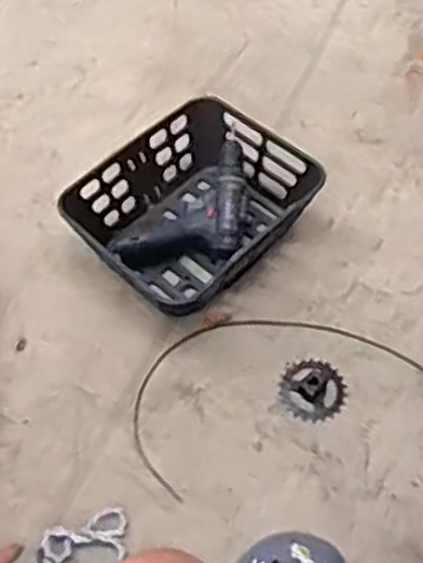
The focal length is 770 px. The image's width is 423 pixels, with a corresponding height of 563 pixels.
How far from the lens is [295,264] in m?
1.165

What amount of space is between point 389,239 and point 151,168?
382 millimetres

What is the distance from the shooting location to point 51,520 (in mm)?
969

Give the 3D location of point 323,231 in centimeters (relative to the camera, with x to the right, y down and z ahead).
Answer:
(17.3, -7.9, 119.5)

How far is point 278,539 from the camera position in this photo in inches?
35.54

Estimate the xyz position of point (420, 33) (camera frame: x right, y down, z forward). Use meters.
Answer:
(0.402, -0.477, 1.456)

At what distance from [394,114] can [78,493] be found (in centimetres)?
81.3

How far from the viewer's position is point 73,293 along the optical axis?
3.754 ft

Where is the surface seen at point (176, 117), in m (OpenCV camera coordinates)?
(-0.055, -0.260, 1.199)

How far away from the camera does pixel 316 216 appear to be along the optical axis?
1.209 m

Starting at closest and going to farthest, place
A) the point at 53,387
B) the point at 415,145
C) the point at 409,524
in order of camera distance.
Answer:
the point at 409,524
the point at 53,387
the point at 415,145

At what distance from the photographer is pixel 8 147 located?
1.321 metres

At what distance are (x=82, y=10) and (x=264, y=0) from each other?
14.65 inches

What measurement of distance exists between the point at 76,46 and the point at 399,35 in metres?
0.626

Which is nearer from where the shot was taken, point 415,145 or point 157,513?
point 157,513

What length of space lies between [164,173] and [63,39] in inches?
17.59

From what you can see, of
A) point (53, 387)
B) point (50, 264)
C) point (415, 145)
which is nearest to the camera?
point (53, 387)

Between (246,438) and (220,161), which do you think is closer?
(246,438)

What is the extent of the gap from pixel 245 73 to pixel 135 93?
0.207 metres

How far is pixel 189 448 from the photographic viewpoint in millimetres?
1015

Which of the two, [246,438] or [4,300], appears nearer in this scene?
[246,438]

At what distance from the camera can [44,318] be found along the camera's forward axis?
3.680ft

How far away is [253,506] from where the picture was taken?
97.6 centimetres
